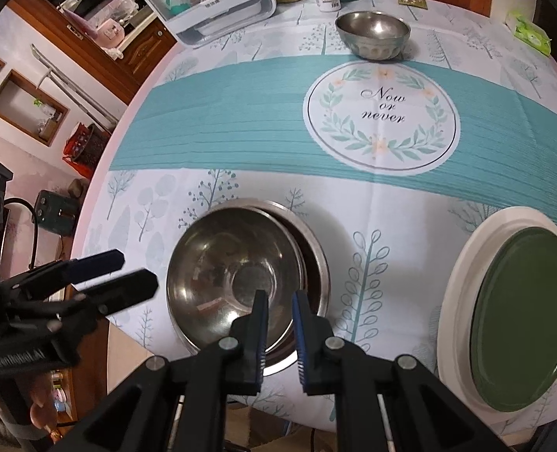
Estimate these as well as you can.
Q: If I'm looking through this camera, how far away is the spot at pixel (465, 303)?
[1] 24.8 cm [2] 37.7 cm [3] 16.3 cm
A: [3]
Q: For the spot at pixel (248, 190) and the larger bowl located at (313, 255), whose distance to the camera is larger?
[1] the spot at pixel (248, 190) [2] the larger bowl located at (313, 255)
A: [1]
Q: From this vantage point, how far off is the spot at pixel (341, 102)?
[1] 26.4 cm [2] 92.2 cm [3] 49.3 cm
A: [1]
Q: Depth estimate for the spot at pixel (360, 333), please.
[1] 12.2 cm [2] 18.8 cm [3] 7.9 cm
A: [2]
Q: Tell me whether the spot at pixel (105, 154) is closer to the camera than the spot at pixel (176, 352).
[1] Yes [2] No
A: [2]
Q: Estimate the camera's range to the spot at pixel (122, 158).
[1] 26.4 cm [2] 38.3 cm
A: [2]
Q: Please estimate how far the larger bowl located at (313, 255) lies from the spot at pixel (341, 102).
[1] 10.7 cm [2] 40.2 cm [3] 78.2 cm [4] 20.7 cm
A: [4]
